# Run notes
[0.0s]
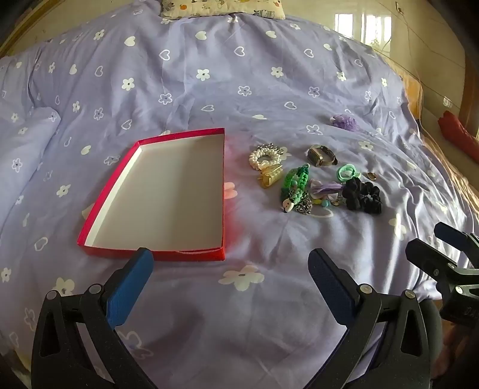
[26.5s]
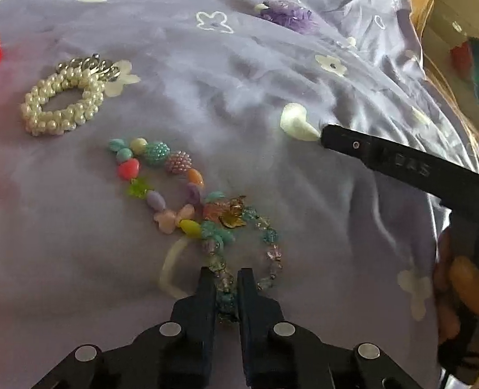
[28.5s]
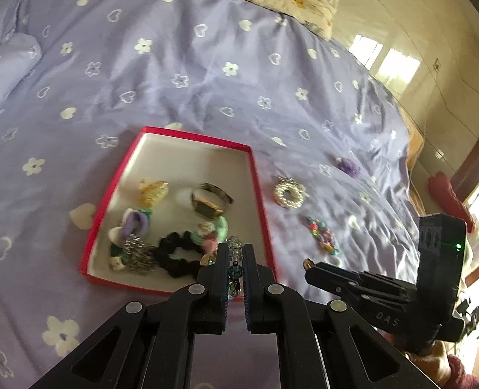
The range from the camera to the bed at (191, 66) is 0.436 m.
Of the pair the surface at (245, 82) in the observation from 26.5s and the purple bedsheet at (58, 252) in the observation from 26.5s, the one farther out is the surface at (245, 82) in the observation from 26.5s.
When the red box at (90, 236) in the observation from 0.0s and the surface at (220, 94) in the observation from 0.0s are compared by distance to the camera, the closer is the red box at (90, 236) in the observation from 0.0s.
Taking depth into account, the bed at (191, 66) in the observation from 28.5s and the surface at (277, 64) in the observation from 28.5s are 0.261 m apart.
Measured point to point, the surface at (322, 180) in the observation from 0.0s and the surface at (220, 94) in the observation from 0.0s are 0.405 m apart.
